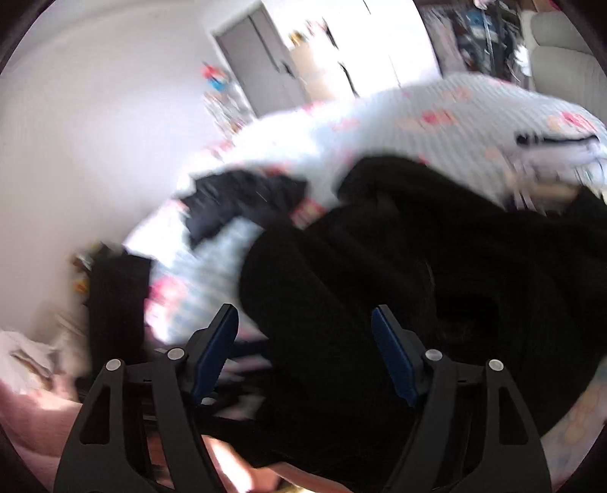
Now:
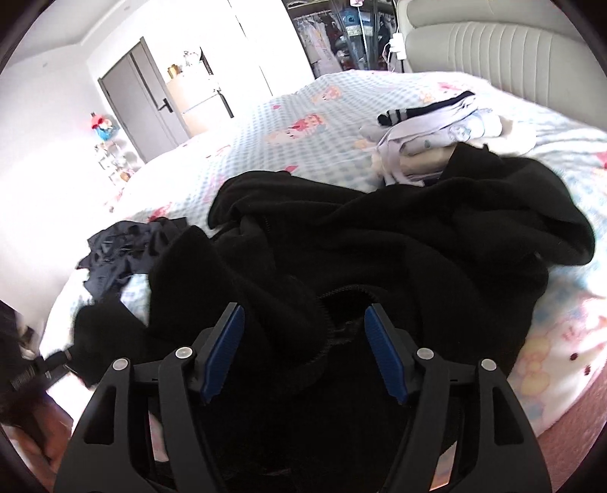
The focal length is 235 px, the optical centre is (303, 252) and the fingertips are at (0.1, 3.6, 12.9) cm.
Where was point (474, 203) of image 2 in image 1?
[586, 248]
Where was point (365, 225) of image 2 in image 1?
[494, 240]
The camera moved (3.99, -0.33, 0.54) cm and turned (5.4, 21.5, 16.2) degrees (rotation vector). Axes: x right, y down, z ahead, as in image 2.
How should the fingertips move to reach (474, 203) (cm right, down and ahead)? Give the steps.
Same point in image 1: (586, 248)
Lens distortion: too large to triangulate
Estimated depth ~ 15.4 cm
Right of the camera ~ 14.3 cm
Down from the camera ~ -4.1 cm
From the fingertips = (right, down, depth) - fingertips = (14.3, -4.1, 15.4) - (0.1, 3.6, 12.9) = (14.2, -7.7, 2.5) cm
Between the fingers? no
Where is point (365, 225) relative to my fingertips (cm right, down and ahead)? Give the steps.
Same point in image 1: (494, 240)
Lens distortion: too large to triangulate
Estimated depth ~ 18.7 cm
Right of the camera ~ 5.2 cm
Down from the camera ~ -2.2 cm
From the fingertips = (right, down, depth) - fingertips = (5.2, -2.2, 18.7) - (0.1, 3.6, 12.9) = (5.1, -5.8, 5.8) cm
Between the fingers? no
